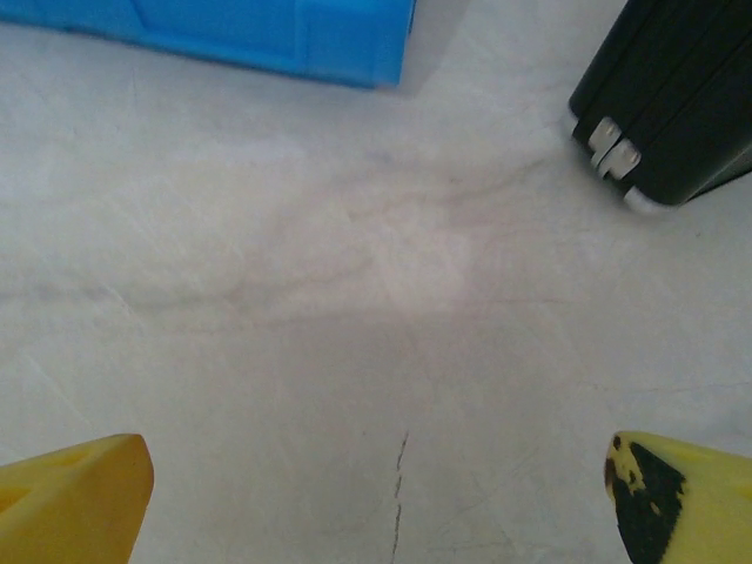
### Does the direction the gripper faces take it within 33 mm of the blue tray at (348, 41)?
nope

### To get the tool pointing straight at the black case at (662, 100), which way do I go and by how much, in mm? Roughly is fine.
right: 98, up: 60

